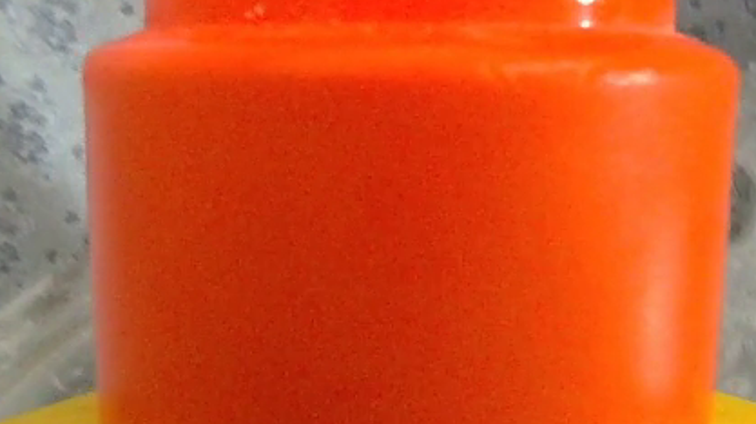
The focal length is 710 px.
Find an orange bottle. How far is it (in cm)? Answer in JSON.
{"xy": [412, 134], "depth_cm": 4.6}
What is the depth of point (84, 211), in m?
0.579
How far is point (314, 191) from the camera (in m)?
0.047
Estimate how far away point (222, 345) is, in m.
0.051
